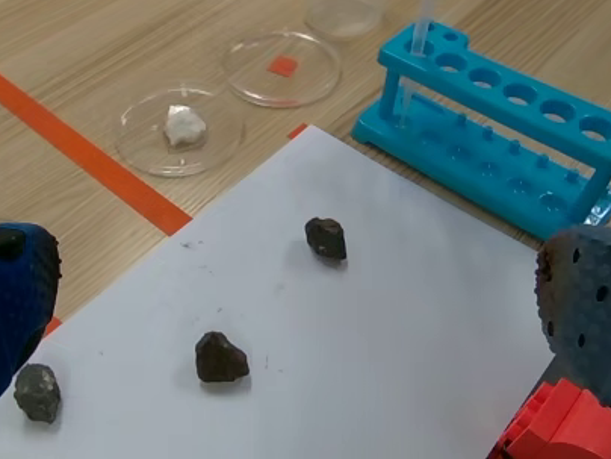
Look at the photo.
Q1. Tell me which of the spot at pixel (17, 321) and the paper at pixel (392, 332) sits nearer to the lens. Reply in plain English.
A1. Closer: the spot at pixel (17, 321)

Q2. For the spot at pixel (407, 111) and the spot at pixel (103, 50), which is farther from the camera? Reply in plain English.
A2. The spot at pixel (103, 50) is farther.

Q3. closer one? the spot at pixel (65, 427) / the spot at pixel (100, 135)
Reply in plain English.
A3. Should be the spot at pixel (65, 427).

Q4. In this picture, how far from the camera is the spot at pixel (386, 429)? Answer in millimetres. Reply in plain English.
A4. 293 millimeters, roughly.

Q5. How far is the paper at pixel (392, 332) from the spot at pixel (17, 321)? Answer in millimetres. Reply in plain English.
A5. 255 millimeters

